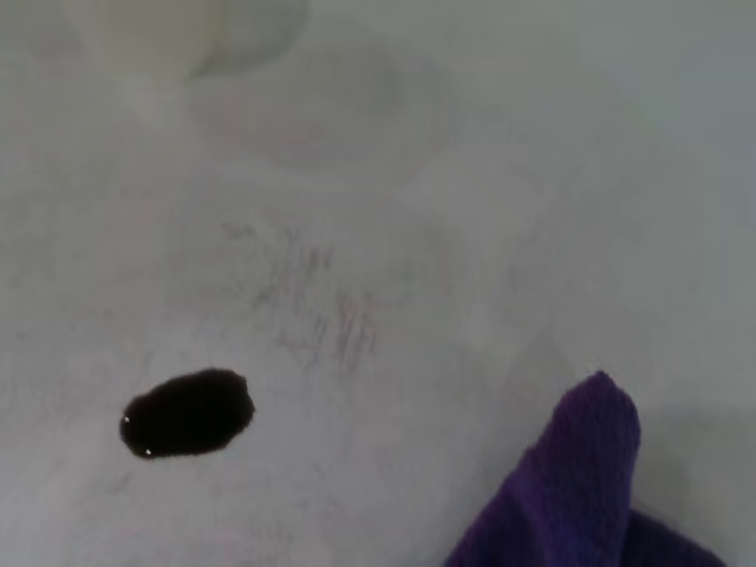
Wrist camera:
**Question:** what length is the stain
(A) 2.9 in
(B) 1.7 in
(C) 4.9 in
(D) 8.5 in
**Answer:** B

**Question:** would the stain be more than 2 in across
(A) Yes
(B) No
**Answer:** B

